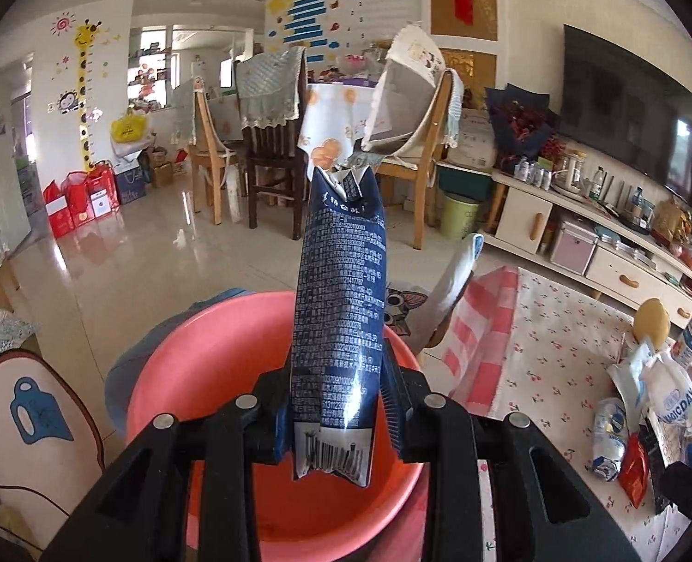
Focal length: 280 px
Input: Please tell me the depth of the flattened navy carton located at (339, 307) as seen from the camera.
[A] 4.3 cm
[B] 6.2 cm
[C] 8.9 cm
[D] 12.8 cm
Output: C
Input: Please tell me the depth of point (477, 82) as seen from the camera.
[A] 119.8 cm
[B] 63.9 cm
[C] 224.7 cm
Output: A
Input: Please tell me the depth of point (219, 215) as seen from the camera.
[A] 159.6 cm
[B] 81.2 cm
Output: A
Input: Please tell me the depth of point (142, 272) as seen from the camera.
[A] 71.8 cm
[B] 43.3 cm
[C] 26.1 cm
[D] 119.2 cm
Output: D
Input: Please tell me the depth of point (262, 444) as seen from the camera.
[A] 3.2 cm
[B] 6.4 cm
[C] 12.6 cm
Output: B
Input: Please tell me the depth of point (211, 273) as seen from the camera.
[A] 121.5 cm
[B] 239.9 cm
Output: A
